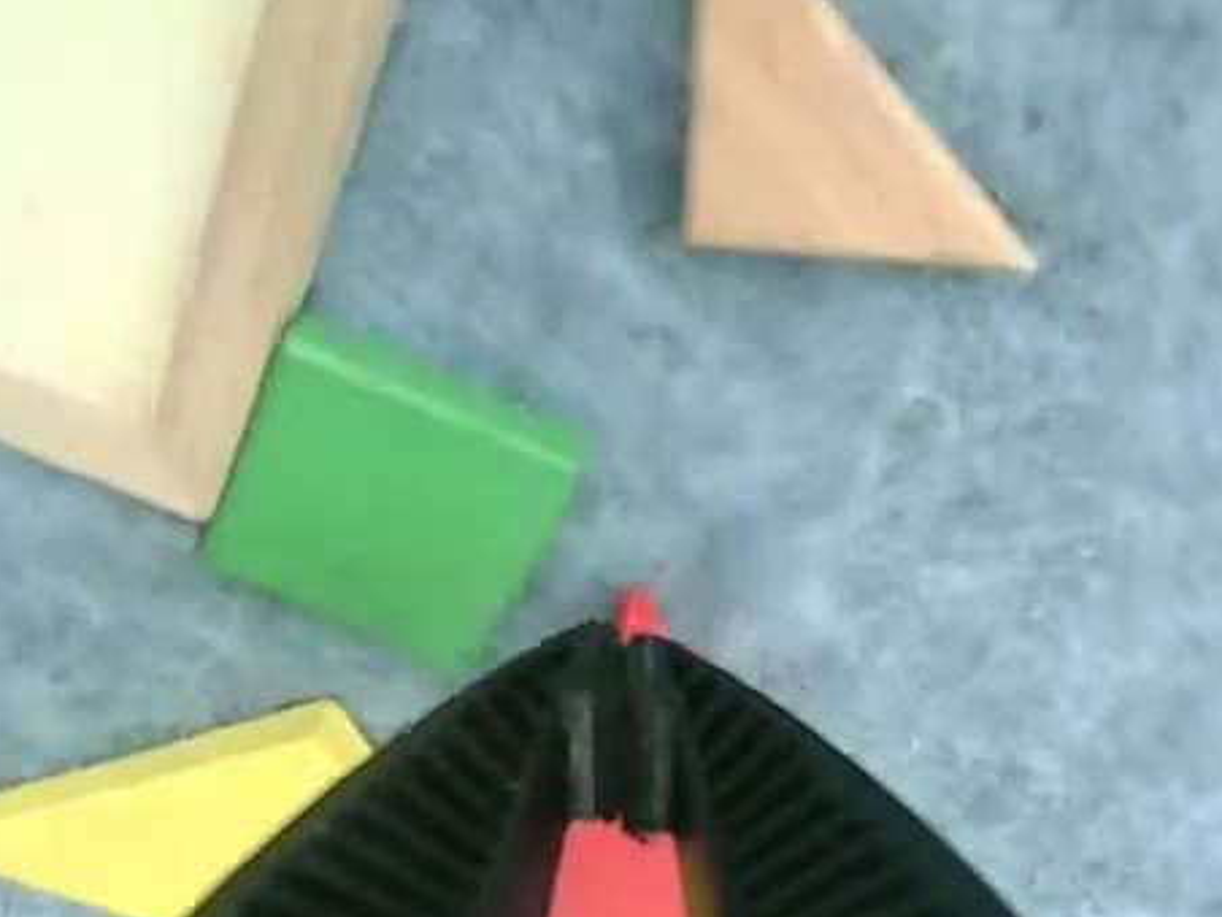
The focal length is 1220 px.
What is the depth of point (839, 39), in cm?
10.8
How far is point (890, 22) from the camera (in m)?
0.114
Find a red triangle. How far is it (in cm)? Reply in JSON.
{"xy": [620, 902], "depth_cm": 17.5}
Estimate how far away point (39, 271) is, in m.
0.132
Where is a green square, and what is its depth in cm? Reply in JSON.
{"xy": [396, 490], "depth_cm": 13.6}
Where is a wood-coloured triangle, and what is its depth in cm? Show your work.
Position in the image: (804, 117)
Edges: (682, 209), (875, 55)
Span in pixels = √((875 - 682)² + (209 - 55)²) = 247 px
True span ≈ 2.2 cm
Depth = focal length · true span / span in pixels = 1220 · 2.2 / 247 = 10.9 cm
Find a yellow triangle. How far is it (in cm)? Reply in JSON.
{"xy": [152, 810], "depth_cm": 16.8}
